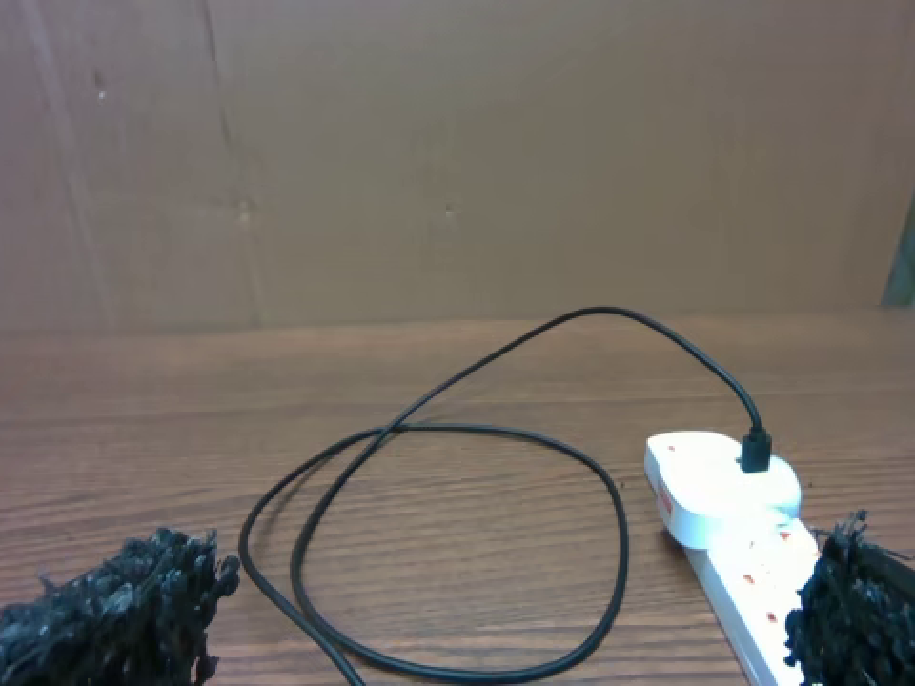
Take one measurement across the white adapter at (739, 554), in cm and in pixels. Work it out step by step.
Real size ~ 6.2 cm
Opposite edges: (696, 571), (807, 530)
Size in the image = sqrt((807 - 696)**2 + (571 - 530)**2) = 118 px
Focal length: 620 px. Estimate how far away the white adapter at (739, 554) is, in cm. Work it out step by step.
Depth = focal length * real size / size in the image = 620 * 6.2 / 118 = 32.6 cm
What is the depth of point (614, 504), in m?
0.383
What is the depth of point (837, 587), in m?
0.088
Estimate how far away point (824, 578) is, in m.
0.092
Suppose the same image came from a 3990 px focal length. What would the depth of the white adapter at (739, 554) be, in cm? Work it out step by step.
Depth = focal length * real size / size in the image = 3990 * 6.2 / 118 = 209.6 cm
